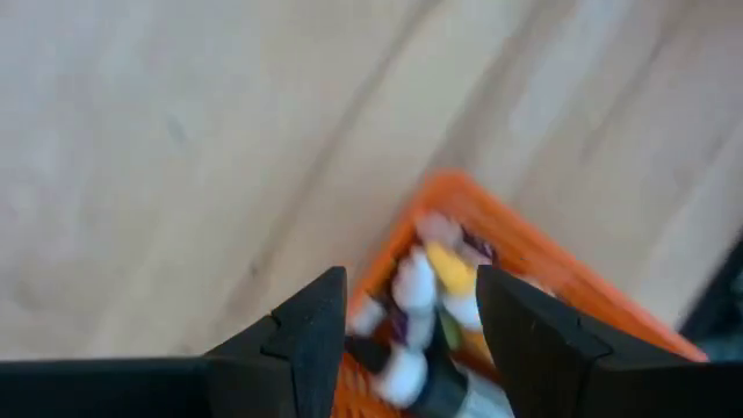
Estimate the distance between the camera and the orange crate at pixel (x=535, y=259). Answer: 155 mm
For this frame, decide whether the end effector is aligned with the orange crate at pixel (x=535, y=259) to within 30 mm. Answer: no
